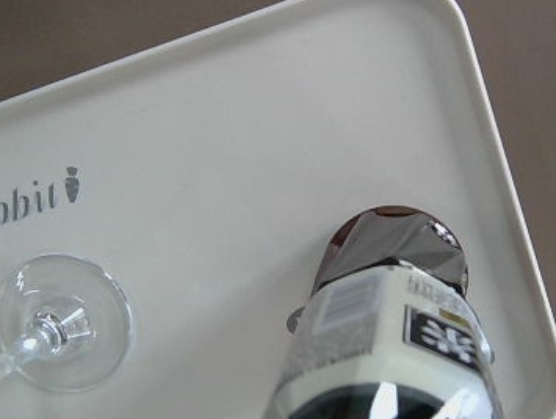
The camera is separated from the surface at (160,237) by 34.7 cm.
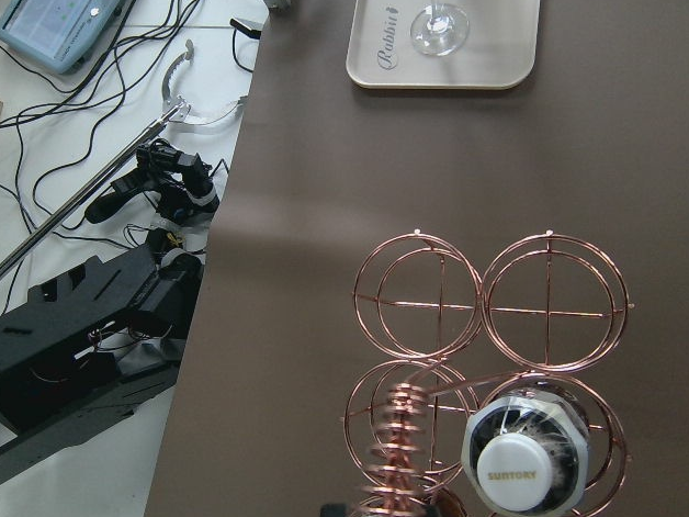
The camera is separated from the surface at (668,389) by 47.8 cm.
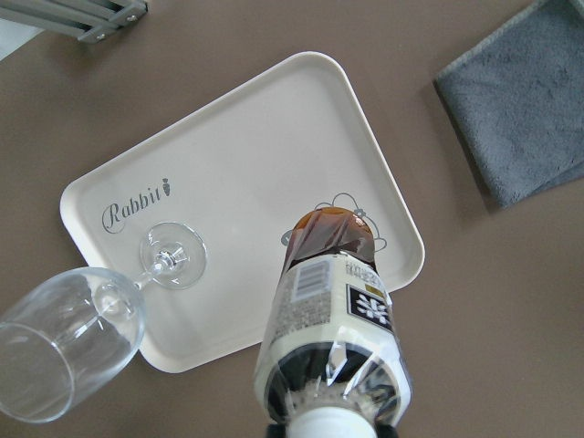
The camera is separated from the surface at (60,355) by 23.4 cm.
